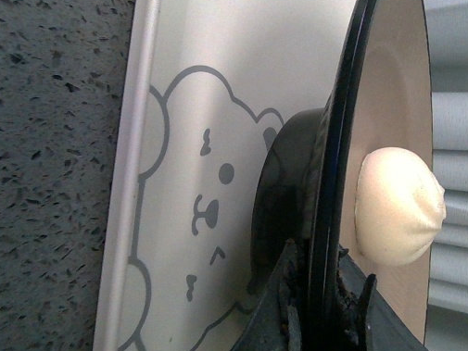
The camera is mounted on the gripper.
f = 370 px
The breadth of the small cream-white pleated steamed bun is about 39 mm.
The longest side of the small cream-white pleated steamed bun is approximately 56 mm.
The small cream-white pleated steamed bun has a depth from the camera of 162 mm.
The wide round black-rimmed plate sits 77 mm from the camera.
